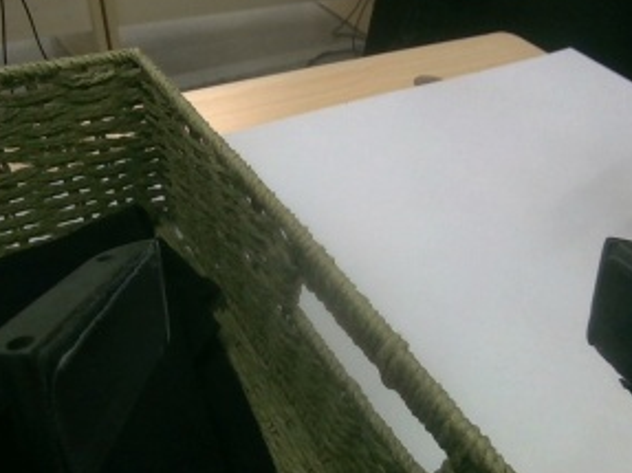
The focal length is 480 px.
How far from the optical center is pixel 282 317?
0.694 feet

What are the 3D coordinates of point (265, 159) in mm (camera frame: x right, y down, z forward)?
(-41, -62, 387)

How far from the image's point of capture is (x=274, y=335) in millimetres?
230

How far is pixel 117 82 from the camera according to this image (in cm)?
24.2

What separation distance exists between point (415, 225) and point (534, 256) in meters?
0.092

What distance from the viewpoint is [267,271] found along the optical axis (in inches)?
8.06

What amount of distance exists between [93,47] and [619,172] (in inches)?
55.85

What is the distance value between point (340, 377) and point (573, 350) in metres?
0.195

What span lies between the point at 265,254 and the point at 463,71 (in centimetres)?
50.3

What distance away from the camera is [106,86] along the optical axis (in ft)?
0.789

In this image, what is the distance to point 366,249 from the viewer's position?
334mm

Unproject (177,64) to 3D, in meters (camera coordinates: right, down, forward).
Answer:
(-0.509, -0.632, 1.761)

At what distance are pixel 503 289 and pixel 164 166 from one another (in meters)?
0.237

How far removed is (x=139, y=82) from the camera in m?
0.247

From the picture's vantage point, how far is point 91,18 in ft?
4.335

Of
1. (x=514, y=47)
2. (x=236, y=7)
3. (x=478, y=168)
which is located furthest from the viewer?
(x=236, y=7)

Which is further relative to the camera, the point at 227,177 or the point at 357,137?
the point at 357,137

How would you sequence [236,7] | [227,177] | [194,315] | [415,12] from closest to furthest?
1. [227,177]
2. [194,315]
3. [415,12]
4. [236,7]

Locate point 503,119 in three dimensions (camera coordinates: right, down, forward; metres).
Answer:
(0.195, -0.122, 0.489)

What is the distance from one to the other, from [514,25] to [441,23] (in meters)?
0.247

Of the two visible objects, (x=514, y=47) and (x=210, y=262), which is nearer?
(x=210, y=262)

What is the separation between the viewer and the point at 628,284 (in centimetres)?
8.1

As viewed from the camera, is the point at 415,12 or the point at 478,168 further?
the point at 415,12
